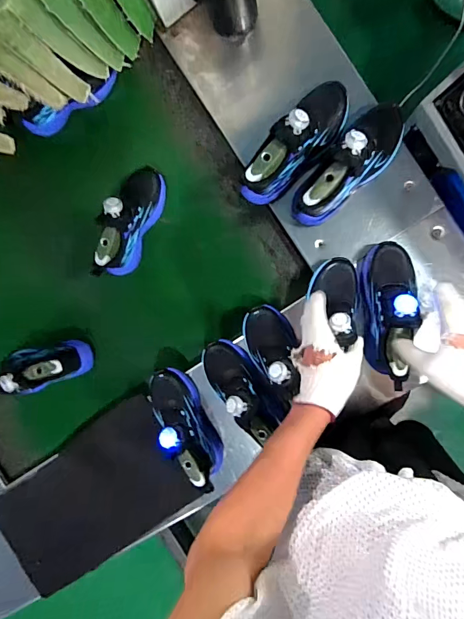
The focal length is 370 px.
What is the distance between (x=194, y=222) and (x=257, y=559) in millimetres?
556

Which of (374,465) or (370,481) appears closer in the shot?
(370,481)

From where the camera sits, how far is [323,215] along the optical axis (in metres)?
0.611

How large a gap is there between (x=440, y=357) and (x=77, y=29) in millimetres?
712

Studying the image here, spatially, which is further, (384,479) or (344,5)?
(344,5)

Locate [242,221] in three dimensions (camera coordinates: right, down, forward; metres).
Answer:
(0.020, -0.165, 0.700)

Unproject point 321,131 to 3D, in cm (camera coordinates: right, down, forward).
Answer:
(14.1, -28.1, 58.8)

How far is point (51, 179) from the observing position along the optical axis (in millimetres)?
789

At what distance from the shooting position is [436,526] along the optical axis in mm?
391

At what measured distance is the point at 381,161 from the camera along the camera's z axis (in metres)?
0.591

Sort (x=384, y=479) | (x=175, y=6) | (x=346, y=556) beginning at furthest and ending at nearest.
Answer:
1. (x=175, y=6)
2. (x=384, y=479)
3. (x=346, y=556)

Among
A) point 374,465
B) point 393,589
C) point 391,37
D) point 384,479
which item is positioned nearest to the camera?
point 393,589

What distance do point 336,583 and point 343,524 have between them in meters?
0.075

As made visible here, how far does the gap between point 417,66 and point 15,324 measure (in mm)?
1470

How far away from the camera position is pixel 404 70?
129.7 centimetres

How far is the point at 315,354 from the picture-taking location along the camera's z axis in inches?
21.03

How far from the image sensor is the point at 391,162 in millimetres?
602

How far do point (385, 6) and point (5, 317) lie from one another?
1.604 meters

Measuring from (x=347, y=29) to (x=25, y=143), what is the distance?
1.324m

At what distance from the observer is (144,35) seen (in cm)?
64.2

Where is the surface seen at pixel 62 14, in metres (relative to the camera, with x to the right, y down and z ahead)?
(-0.246, -0.427, 0.544)

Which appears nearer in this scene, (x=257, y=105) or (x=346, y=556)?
(x=346, y=556)

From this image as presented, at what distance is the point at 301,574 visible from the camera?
38.2 cm
